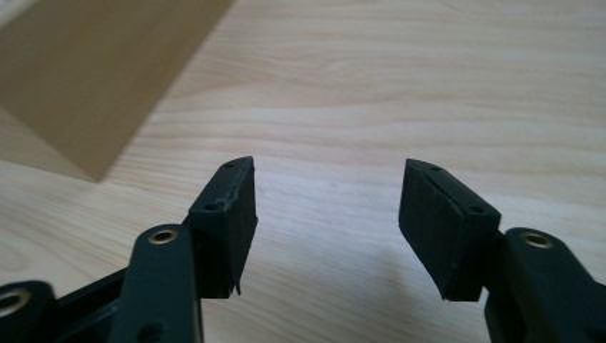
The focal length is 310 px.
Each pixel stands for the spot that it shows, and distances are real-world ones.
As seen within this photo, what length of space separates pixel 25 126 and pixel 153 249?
10.4 cm

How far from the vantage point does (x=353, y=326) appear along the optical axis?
11.0 cm

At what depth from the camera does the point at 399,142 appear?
0.15 m

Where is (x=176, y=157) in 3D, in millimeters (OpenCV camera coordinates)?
(-65, -8, 161)

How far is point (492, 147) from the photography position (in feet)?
0.47

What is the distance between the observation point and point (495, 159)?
14.0 centimetres

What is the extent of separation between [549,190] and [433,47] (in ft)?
0.34

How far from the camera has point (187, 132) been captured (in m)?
0.17

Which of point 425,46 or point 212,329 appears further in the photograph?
point 425,46

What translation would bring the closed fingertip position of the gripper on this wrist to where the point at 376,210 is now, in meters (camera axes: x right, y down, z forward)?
(0.023, 0.008, 0.020)

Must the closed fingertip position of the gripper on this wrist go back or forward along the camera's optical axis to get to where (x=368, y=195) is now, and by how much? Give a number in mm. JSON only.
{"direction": "forward", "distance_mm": 25}

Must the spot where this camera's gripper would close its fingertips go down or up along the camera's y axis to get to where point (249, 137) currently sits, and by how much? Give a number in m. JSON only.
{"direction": "up", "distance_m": 0.026}

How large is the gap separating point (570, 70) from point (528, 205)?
91mm

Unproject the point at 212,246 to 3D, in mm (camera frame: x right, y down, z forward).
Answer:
(-21, 17, 73)

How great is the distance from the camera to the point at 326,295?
4.59 inches

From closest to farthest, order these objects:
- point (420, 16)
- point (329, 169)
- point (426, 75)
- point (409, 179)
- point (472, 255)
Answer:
1. point (472, 255)
2. point (409, 179)
3. point (329, 169)
4. point (426, 75)
5. point (420, 16)

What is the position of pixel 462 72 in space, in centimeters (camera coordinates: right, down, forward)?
(8.9, -5.6, 17.1)

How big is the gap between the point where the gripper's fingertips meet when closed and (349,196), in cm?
2.8

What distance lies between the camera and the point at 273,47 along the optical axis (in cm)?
20.3

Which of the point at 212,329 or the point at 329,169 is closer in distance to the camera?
the point at 212,329

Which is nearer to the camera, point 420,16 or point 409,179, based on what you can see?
point 409,179

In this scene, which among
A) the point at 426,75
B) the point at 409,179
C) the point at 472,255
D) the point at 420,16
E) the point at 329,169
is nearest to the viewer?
the point at 472,255

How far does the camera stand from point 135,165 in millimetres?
162

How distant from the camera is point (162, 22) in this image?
176 millimetres

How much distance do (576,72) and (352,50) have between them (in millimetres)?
119

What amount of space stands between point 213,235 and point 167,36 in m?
0.16

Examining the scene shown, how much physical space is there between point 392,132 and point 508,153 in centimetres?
5.2
